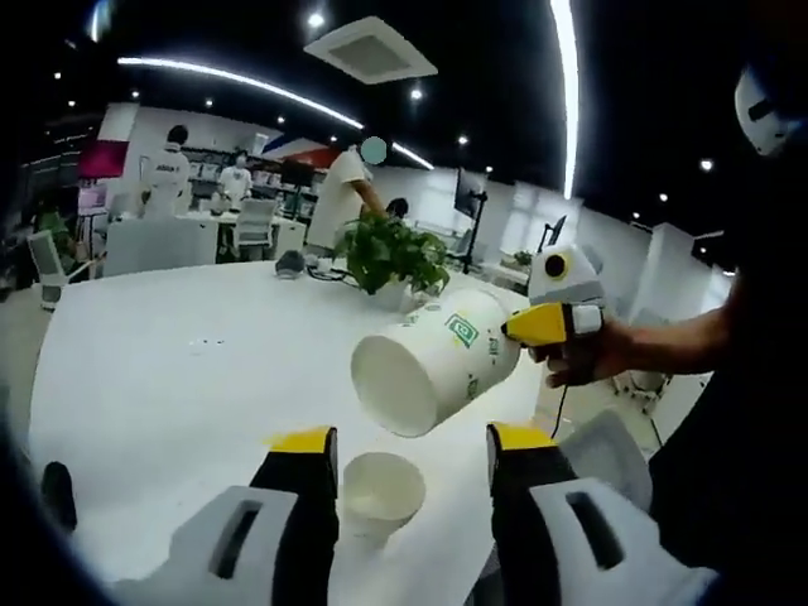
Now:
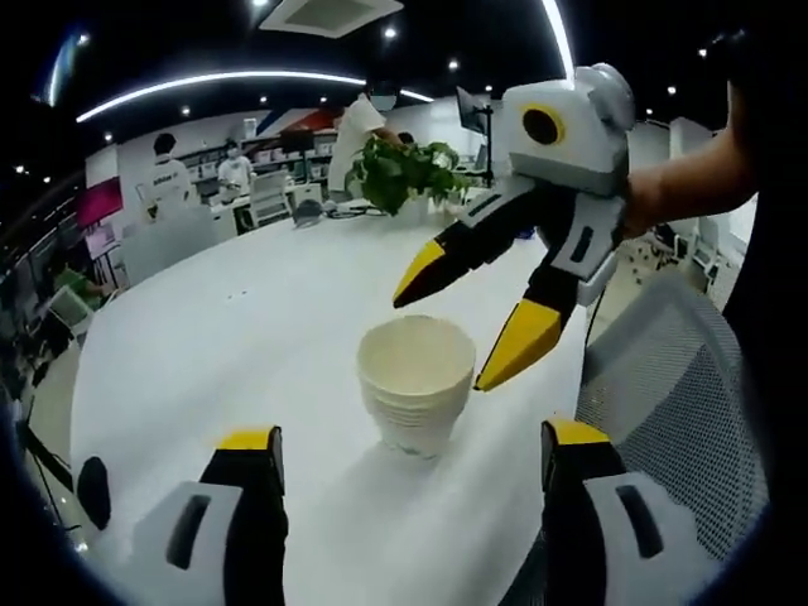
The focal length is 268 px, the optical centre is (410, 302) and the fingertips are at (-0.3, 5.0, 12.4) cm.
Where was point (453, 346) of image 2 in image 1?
[409, 486]
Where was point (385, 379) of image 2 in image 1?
[349, 495]
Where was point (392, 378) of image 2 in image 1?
[355, 495]
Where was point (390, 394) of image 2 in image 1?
[350, 508]
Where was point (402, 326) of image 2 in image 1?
[372, 460]
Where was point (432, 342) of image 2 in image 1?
[392, 478]
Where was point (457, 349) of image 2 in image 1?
[411, 489]
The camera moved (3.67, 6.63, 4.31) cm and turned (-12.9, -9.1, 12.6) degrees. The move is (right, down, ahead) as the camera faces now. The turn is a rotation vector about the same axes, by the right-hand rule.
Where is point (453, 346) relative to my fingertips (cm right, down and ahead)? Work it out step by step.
Match in image 1: (409, 486)
Lens distortion: too large to triangulate
Depth ≈ 16.6 cm
Right of the camera ≈ 2.8 cm
Down from the camera ≈ 2.8 cm
Offset = (right, down, depth) − fingertips = (2.8, 2.8, 16.6) − (-0.3, 5.0, 12.4) = (3.1, -2.2, 4.2) cm
Is that point where the fingertips would close? no
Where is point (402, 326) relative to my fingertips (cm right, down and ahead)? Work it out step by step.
Match in image 1: (372, 460)
Lens distortion: too large to triangulate
Depth ≈ 18.0 cm
Right of the camera = (x − centre x) × depth ÷ focal length = (402 − 410) × 18.0 ÷ 268 = -0.5 cm
Down from the camera = (y − centre y) × depth ÷ focal length = (326 − 302) × 18.0 ÷ 268 = 1.6 cm
Offset = (right, down, depth) − fingertips = (-0.5, 1.6, 18.0) − (-0.3, 5.0, 12.4) = (-0.2, -3.4, 5.6) cm
Is that point where the fingertips would close? no
